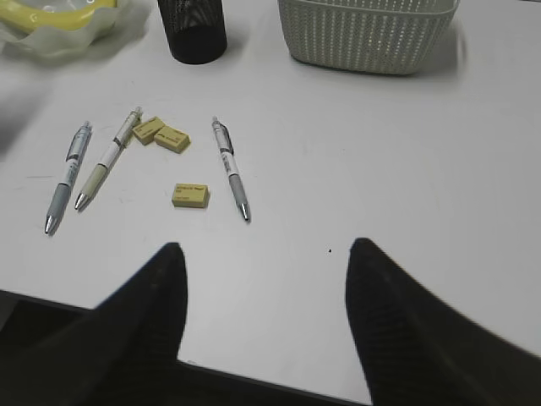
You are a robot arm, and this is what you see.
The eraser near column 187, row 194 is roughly 21 millimeters across.
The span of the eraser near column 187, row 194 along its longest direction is 33 millimeters.
